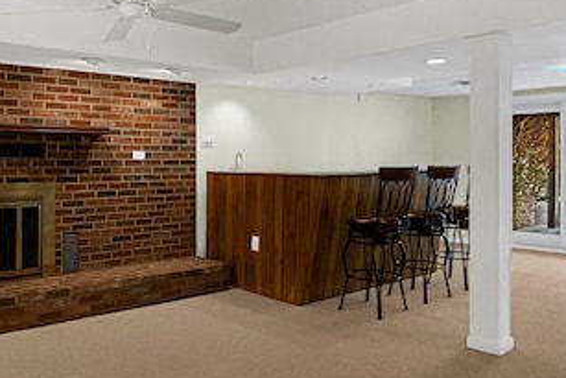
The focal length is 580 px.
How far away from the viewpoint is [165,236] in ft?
19.2

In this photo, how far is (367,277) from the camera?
5319mm

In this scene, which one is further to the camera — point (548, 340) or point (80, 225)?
point (80, 225)

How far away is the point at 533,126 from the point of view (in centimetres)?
835

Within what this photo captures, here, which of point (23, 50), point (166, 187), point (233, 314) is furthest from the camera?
point (166, 187)

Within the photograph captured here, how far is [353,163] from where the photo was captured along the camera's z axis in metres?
8.06

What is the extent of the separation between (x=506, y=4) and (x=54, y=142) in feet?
12.1

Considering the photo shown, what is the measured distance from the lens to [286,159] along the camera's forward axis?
7.06m

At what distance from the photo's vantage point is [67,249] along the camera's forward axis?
5.07 metres

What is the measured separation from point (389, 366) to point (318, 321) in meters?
0.99

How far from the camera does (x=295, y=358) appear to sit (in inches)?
151

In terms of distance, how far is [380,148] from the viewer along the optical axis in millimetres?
8475

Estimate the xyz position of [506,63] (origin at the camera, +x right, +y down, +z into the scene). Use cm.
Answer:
(146, -84, 405)

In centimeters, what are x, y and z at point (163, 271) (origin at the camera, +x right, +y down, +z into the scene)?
(-111, 76, 522)

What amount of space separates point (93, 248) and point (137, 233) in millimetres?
496

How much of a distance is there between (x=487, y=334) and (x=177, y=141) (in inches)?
133

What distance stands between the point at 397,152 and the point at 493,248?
190 inches

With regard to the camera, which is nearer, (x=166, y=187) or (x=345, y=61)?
(x=345, y=61)

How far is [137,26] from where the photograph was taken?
4.49 metres

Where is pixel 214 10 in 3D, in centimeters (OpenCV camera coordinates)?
(-52, -134, 423)

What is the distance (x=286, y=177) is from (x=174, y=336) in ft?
5.81

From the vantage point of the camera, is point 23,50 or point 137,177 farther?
point 137,177

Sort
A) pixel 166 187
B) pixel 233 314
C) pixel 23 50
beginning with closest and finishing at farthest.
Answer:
pixel 23 50
pixel 233 314
pixel 166 187
